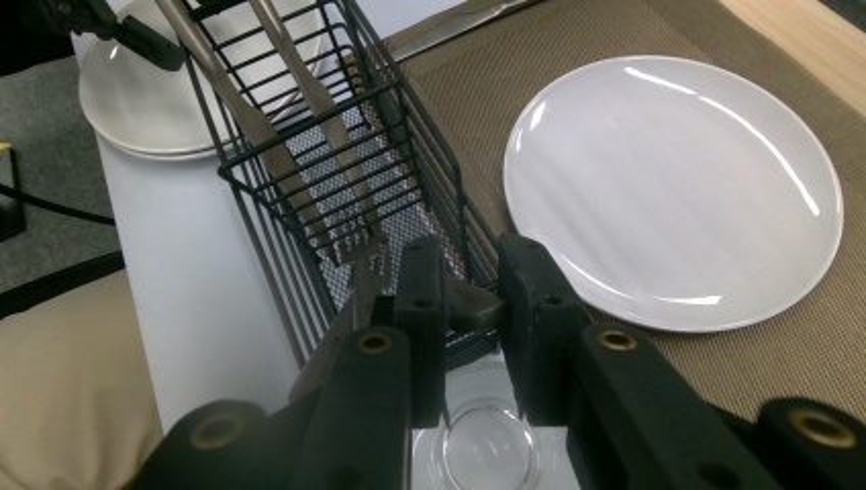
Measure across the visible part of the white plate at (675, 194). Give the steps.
Real span ~ 20.1 cm
Edges: (560, 77), (789, 306)
Apparent span = sqrt((789 - 560)**2 + (306 - 77)**2) = 324 px
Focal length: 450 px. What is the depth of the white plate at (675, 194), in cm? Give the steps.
Distance = focal length * real span / apparent span = 450 * 20.1 / 324 = 27.9 cm
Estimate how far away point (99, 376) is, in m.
0.360
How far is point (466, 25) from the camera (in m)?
0.374
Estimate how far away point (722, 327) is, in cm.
23.9
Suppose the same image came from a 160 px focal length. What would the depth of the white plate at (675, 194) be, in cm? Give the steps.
Distance = focal length * real span / apparent span = 160 * 20.1 / 324 = 9.9 cm
